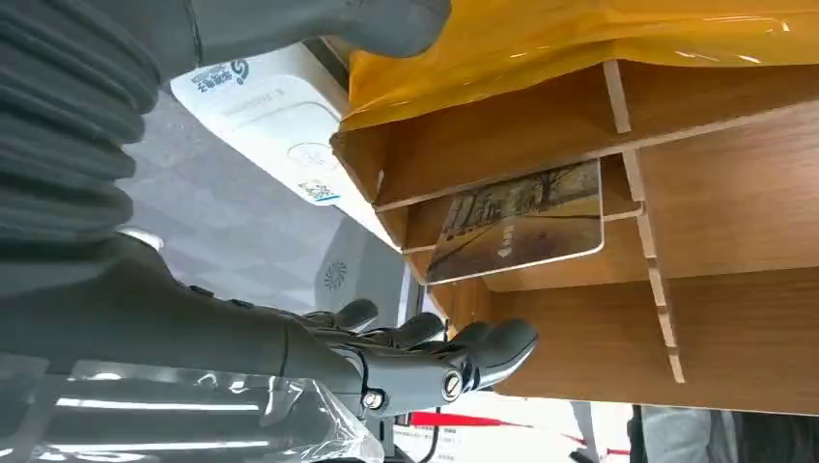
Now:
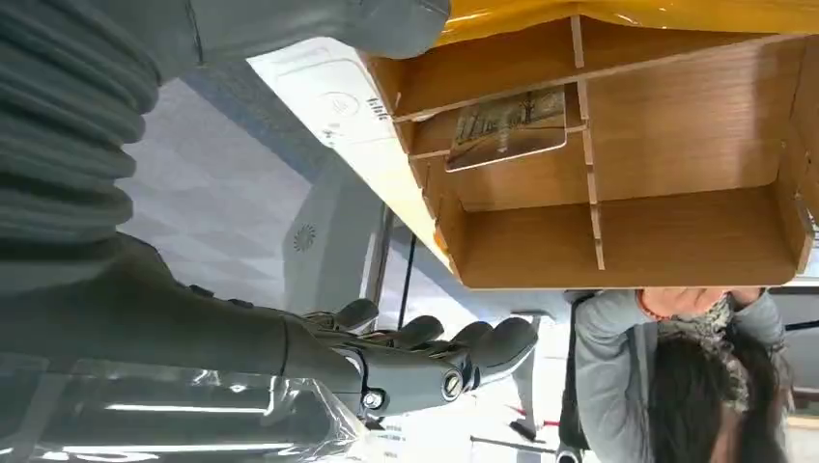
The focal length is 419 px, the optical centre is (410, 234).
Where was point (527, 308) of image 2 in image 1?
hidden
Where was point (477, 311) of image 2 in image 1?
hidden
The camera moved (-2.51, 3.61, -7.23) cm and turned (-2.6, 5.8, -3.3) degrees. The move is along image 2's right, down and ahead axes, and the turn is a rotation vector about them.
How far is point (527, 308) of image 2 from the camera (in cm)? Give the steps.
Match in image 1: hidden, so can't triangulate
Depth by eye ≈ 356.1 cm
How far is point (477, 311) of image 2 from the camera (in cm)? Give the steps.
Match in image 1: hidden, so can't triangulate
Depth by eye ≈ 381.5 cm
